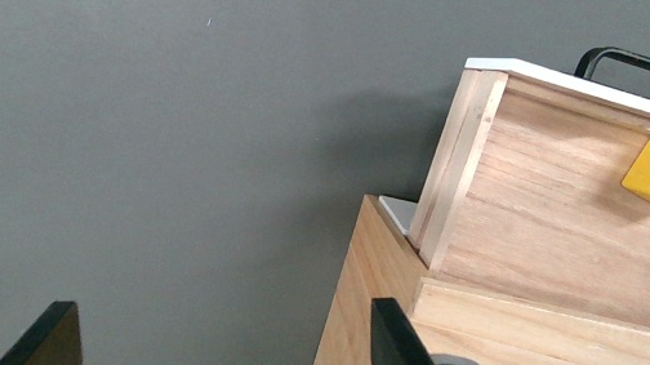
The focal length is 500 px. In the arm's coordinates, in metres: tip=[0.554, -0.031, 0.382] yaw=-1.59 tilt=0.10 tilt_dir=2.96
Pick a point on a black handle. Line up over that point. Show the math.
Black handle: pixel (592, 57)
Spot straight below the gripper: (255, 133)
Offset right in the picture ≈ 0.263 m
Offset up in the picture ≈ 0.081 m
Picture right, in the arm's axes = (cos(yaw), sin(yaw)) = (cos(-1.59), sin(-1.59)) = (-0.019, -1.000)
Picture up, in the arm's axes = (-sin(yaw), cos(yaw)) = (1.000, -0.019)
Move = offset right · picture right + offset up · picture up = 0.263 · (-0.019, -1.000) + 0.081 · (1.000, -0.019) = (0.076, -0.265) m
New position = tip + move = (0.554, -0.031) + (0.076, -0.265) = (0.630, -0.296) m
Distance to move = √(0.076² + (-0.265)²) = 0.276 m
Lined up to begin with (within 0.02 m)? 0.276 ≥ 0.02, so no
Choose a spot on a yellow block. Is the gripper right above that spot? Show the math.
Yellow block: pixel (646, 179)
Spot straight below the gripper: (255, 133)
Offset right in the picture ≈ 0.323 m
Offset up in the picture ≈ -0.020 m
Picture right, in the arm's axes = (cos(yaw), sin(yaw)) = (cos(-1.59), sin(-1.59)) = (-0.019, -1.000)
Picture up, in the arm's axes = (-sin(yaw), cos(yaw)) = (1.000, -0.019)
Move = offset right · picture right + offset up · picture up = 0.323 · (-0.019, -1.000) + (-0.020) · (1.000, -0.019) = (-0.026, -0.323) m
New position = tip + move = (0.554, -0.031) + (-0.026, -0.323) = (0.528, -0.354) m
Distance to move = √((-0.026)² + (-0.323)²) = 0.324 m
Lined up (within 0.02 m)? 0.324 ≥ 0.02, so no
